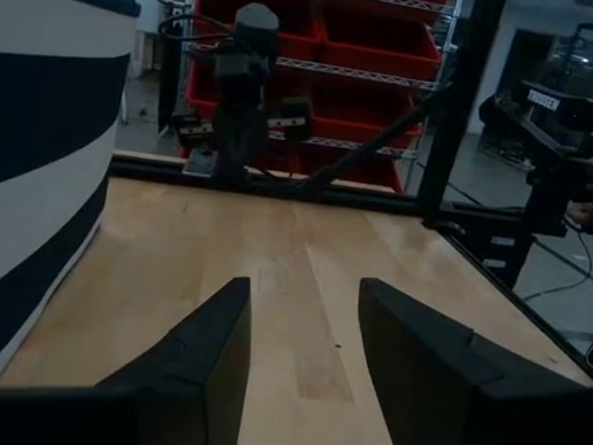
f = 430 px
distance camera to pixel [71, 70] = 9 inches
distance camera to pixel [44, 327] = 13 inches
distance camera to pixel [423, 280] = 22 inches
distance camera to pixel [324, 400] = 13 inches
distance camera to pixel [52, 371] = 12 inches
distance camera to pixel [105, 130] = 14 inches
